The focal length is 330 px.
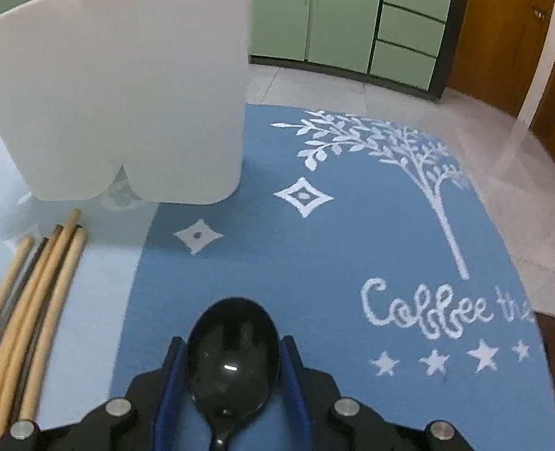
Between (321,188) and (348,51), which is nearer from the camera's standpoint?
(321,188)

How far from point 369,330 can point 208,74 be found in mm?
127

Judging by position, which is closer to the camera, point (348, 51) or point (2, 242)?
point (2, 242)

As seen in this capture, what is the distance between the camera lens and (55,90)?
11.8cm

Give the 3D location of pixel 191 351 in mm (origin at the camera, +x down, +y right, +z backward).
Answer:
(43, -29, -102)

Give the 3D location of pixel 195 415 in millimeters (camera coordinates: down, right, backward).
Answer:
(69, -28, -100)

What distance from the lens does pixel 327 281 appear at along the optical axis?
14.8cm

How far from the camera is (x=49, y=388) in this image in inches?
3.76

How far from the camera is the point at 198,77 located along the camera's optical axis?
12.1cm

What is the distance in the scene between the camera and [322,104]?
1444mm

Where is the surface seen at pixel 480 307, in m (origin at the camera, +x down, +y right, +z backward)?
(0.039, 0.111, -0.147)

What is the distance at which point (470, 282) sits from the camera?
0.158m

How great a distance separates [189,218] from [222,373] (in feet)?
0.305

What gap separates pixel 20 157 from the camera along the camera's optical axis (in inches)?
5.64

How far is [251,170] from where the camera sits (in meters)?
0.199

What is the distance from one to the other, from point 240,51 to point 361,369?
139mm

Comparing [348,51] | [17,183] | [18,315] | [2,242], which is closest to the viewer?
[18,315]

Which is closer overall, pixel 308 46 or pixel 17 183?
pixel 17 183

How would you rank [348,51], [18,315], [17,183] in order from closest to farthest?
[18,315], [17,183], [348,51]

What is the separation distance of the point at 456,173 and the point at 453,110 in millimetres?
1908

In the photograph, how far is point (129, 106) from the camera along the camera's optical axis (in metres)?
0.131

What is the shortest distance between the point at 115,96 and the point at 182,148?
0.042 meters

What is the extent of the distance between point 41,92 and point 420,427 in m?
0.224
